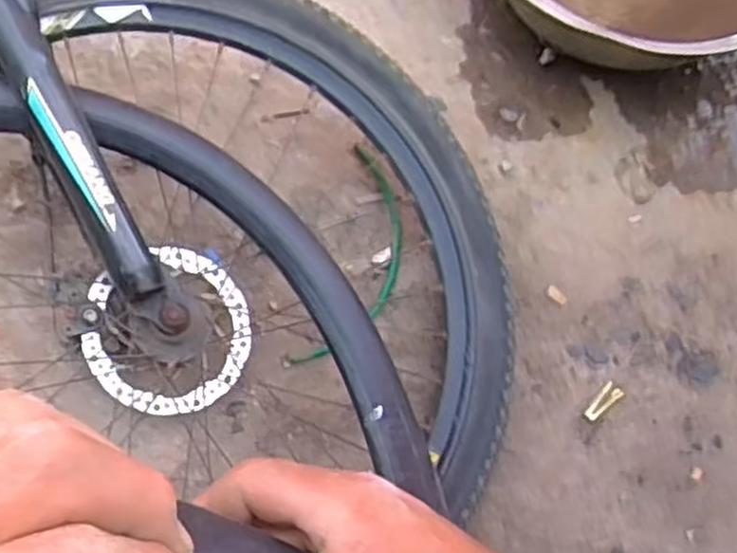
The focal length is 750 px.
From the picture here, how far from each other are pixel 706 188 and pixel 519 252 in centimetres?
22.4

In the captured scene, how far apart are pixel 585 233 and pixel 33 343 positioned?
0.590 meters

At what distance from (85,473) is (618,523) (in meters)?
0.672

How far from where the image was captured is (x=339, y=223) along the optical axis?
832mm

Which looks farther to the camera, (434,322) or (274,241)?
(434,322)

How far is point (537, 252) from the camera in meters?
0.840

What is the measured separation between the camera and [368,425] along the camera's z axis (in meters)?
0.574

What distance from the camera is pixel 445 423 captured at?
2.332 ft

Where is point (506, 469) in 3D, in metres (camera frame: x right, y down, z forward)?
(0.135, 0.194, 0.738)

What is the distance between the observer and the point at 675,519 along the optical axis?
0.741m

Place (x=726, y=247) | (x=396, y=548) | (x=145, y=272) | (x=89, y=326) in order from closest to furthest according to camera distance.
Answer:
(x=396, y=548)
(x=145, y=272)
(x=89, y=326)
(x=726, y=247)

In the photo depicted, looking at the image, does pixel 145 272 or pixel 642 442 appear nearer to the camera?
pixel 145 272

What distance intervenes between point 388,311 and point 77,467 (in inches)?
25.02

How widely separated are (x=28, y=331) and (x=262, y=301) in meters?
0.238

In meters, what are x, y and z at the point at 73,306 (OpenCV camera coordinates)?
(-0.271, 0.030, 0.675)

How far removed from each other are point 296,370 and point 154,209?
242mm

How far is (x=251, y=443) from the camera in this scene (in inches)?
28.09

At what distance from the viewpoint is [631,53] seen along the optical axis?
862 mm

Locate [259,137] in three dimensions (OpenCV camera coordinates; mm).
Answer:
(-125, -145, 872)

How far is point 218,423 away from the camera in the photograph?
72.2cm

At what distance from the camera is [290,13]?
73.9 centimetres

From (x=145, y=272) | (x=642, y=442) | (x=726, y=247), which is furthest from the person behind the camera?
(x=726, y=247)

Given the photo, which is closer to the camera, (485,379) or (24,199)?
(485,379)
